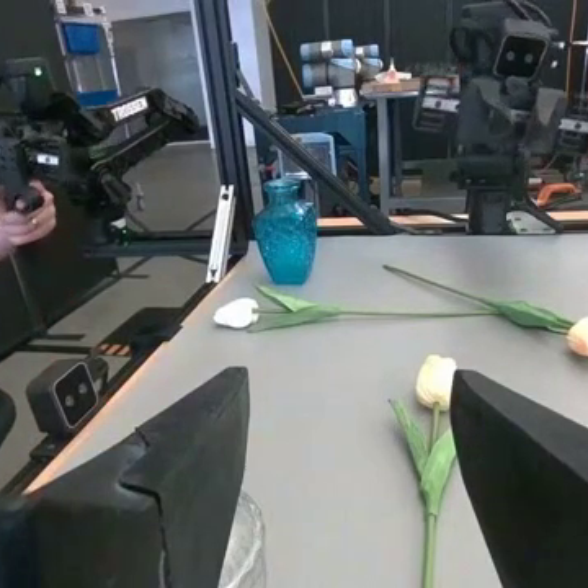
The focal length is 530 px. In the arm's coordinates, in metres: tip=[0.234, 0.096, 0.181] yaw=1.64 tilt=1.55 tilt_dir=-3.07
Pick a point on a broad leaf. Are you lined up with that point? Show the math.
Broad leaf: at (417, 440)
Going straight down, the gripper lands: below the picture
Error right in the picture: about 0.042 m
Error up in the picture: about 0.209 m
Picture right, in the arm's axes = (cos(yaw), sin(yaw)) = (cos(1.64), sin(1.64)) = (-0.069, 0.998)
Picture up, in the arm's axes = (-sin(yaw), cos(yaw)) = (-0.998, -0.069)
Move = error right * picture right + error up * picture up = 0.042 * (-0.069, 0.998) + 0.209 * (-0.998, -0.069) = (-0.211, 0.027) m
New position = tip + move = (0.234, 0.096) + (-0.211, 0.027) = (0.023, 0.123) m
Distance to move = sqrt((-0.211)^2 + 0.027^2) = 0.213 m
Lined up (within 0.02 m)? 0.213 >= 0.02, so no
